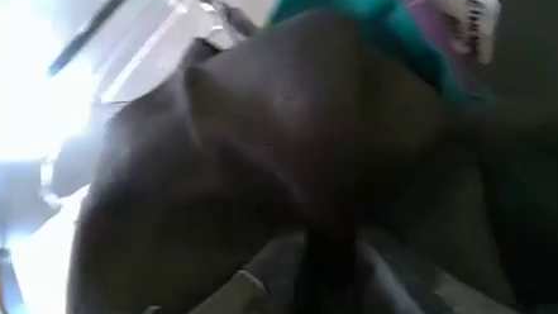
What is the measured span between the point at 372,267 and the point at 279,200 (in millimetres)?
28

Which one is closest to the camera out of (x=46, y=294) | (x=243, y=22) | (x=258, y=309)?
(x=258, y=309)

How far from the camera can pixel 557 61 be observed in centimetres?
20.2

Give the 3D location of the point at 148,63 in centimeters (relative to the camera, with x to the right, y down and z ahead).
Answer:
(-10.6, -7.6, 34.3)

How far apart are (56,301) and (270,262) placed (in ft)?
1.113

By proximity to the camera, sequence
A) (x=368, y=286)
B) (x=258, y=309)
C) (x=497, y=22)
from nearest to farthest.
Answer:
(x=258, y=309) < (x=368, y=286) < (x=497, y=22)

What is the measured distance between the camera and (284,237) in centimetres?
9.3

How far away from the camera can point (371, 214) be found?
0.325ft

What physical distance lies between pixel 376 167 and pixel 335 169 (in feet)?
0.035

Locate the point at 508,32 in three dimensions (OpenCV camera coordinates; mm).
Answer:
(123, -67, 216)

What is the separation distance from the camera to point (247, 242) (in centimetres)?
10.3

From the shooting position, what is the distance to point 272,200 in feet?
0.329

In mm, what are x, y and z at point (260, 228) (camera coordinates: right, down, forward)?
(-5, 18, 103)

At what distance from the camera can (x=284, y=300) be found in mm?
64

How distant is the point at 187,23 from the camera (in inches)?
12.94

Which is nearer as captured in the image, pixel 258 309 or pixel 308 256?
pixel 258 309

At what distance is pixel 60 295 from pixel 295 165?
1.083 ft

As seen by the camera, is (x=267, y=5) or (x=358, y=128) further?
(x=267, y=5)

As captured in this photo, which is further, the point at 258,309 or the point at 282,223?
the point at 282,223

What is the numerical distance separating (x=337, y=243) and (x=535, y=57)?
0.178 meters

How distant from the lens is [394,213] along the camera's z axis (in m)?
0.100

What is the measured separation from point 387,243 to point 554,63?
17.7 cm

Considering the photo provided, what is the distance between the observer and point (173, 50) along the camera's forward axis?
33.0 centimetres
